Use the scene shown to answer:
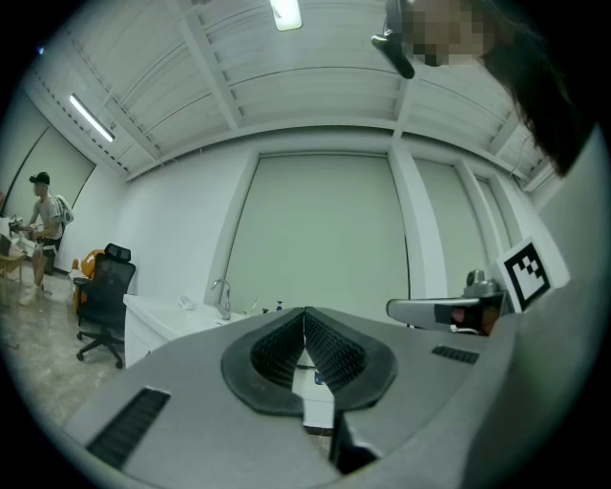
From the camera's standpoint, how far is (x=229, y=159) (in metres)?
1.477

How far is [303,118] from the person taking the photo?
4.146 ft

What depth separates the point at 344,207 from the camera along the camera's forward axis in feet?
4.138

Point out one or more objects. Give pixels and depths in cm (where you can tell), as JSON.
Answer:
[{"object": "faucet", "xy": [225, 311], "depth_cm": 75.1}, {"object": "office chair", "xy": [105, 287]}, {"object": "person", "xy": [43, 220]}]

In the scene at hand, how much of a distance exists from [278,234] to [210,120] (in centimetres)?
188.2

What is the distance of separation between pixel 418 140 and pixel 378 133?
20.68 inches

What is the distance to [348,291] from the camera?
1.014 m

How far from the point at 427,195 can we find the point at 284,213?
1.317 meters

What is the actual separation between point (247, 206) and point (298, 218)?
554 millimetres

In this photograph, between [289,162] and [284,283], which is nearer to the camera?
[284,283]

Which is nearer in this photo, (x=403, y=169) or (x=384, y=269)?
(x=384, y=269)

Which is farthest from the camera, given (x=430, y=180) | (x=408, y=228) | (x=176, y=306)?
(x=430, y=180)

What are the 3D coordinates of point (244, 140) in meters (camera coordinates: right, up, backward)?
(-0.784, 1.334, -1.588)

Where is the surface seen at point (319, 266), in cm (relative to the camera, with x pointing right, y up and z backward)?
(11.5, -19.5, -110.1)

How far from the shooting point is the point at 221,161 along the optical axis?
1.489 metres

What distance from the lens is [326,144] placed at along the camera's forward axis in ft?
4.765

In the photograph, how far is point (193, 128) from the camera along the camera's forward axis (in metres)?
1.433

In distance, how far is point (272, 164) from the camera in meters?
1.570
